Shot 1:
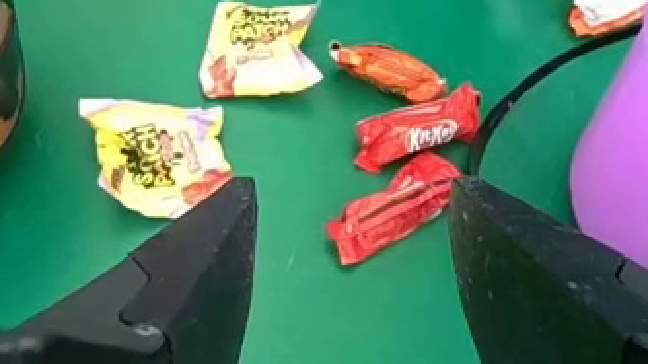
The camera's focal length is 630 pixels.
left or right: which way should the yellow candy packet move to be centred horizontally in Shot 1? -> Right.
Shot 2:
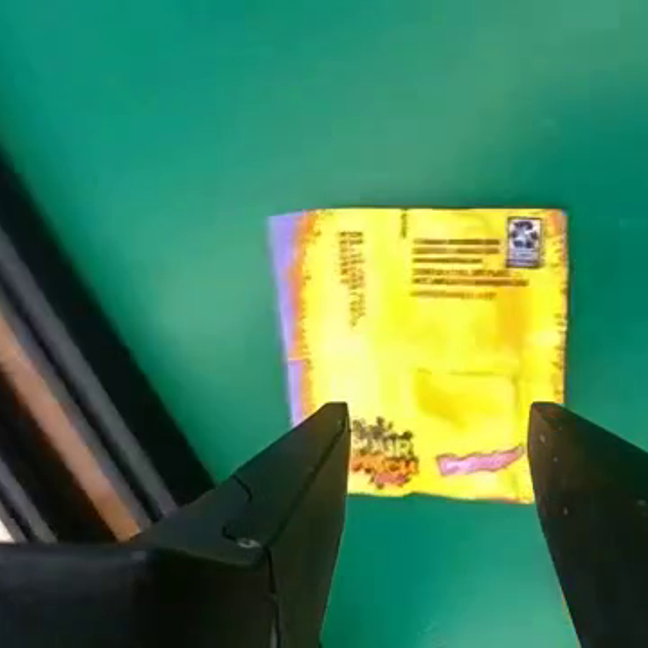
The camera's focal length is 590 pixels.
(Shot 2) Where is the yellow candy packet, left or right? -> Right.
